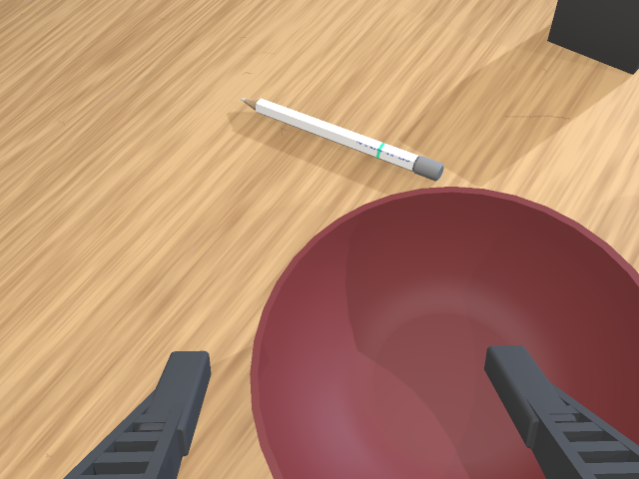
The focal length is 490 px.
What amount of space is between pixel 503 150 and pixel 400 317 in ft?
0.366

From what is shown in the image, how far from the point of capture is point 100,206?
0.290 meters

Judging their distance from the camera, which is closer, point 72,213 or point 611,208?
point 611,208

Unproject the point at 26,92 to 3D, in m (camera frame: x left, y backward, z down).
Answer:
(0.216, -0.361, -0.108)

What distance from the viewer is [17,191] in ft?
1.012

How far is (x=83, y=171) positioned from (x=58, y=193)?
0.020 m

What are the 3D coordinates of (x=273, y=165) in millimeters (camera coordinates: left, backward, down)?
(27, -283, -43)

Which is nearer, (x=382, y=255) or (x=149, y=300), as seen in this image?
(x=382, y=255)

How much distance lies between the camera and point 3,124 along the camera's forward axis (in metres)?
0.346

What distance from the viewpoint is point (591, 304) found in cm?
18.9

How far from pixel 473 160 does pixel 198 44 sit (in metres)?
0.218

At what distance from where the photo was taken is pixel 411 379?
204 mm

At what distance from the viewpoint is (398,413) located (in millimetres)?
198

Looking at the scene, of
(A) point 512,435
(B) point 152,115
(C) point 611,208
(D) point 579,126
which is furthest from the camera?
(B) point 152,115

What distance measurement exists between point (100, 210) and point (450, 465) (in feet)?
0.756

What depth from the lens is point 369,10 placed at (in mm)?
342

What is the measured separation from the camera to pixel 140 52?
362mm

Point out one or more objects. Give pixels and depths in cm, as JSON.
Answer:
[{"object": "pencil", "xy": [349, 139], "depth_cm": 27.2}, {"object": "bowl", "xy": [423, 330], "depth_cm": 21.4}]
